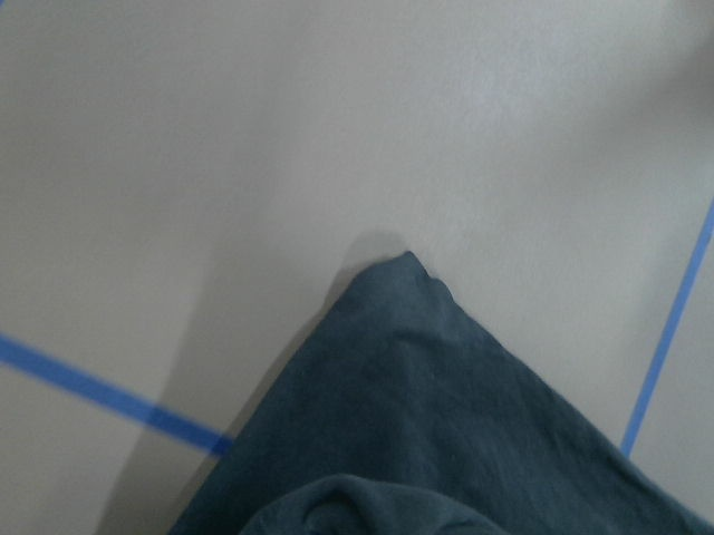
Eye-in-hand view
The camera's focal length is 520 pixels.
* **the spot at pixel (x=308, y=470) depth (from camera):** 9.2 inches.
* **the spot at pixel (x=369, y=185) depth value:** 10.3 inches.
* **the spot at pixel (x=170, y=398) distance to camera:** 9.0 inches.
